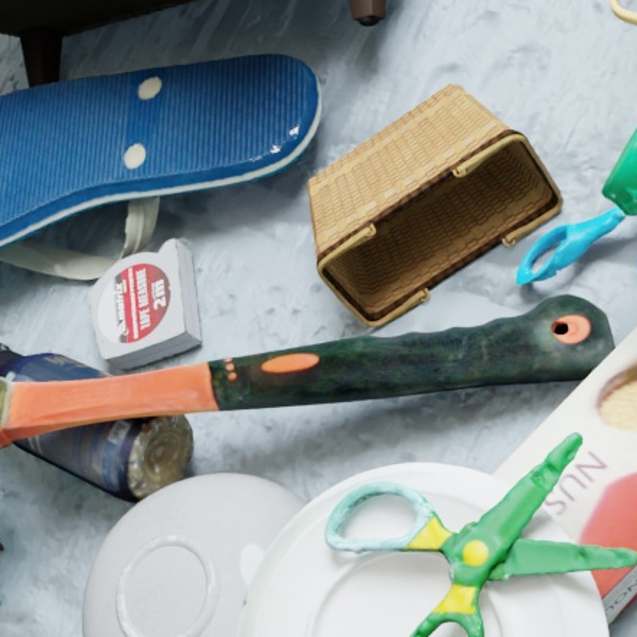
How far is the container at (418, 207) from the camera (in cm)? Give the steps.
Opposite edges: (319, 273), (526, 136)
True span ~ 12.0 cm
Span in the image = sqrt((526 - 319)**2 + (273 - 136)**2) = 248 px
Focal length ~ 1320 px
Distance = focal length * true span / span in the image = 1320 * 12.0 / 248 = 63.9 cm
